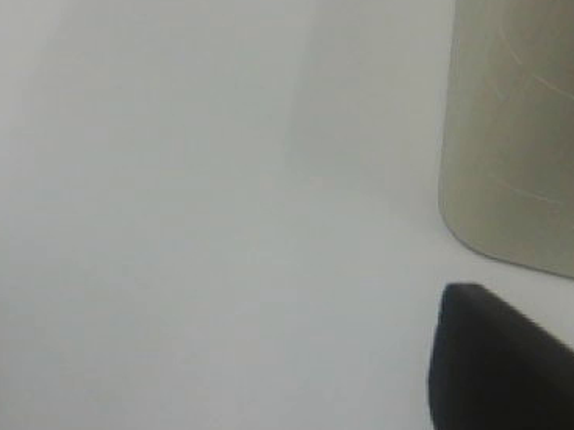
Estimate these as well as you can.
The distance from the camera to pixel (129, 19) is 19.5 inches.
Measured point to point, pixel (435, 396) and pixel (491, 429) are 0.8 inches apart.
The distance from the camera to pixel (435, 396) is 5.0 inches.
Straight-line distance, pixel (149, 164) to pixel (343, 304): 5.2 inches.
The range from the camera to pixel (343, 304) is 16.0 inches.
In this image, the depth of pixel (462, 114) is roughly 16.1 inches.
